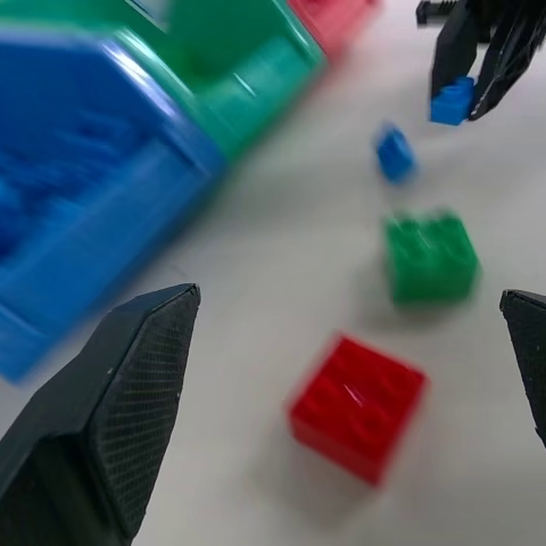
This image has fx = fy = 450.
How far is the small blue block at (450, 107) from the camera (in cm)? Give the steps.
Physical size ~ 1.9 cm
Edge pixels: (448, 124), (454, 84)
Size in pixels = sqrt((454 - 448)**2 + (124 - 84)**2) = 40 px
Distance = focal length * physical size / size in pixels = 450 * 1.9 / 40 = 21.4 cm
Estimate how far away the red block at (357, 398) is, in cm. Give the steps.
Physical size ~ 3.5 cm
Edge pixels: (329, 457), (380, 353)
Size in pixels = sqrt((380 - 329)**2 + (457 - 353)**2) = 116 px
Distance = focal length * physical size / size in pixels = 450 * 3.5 / 116 = 13.6 cm
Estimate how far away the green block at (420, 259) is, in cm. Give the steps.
Physical size ~ 3.4 cm
Edge pixels: (387, 263), (475, 254)
Size in pixels = sqrt((475 - 387)**2 + (263 - 254)**2) = 88 px
Distance = focal length * physical size / size in pixels = 450 * 3.4 / 88 = 17.4 cm
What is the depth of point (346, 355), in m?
0.142
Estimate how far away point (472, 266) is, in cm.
17.0
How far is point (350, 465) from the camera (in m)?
0.134
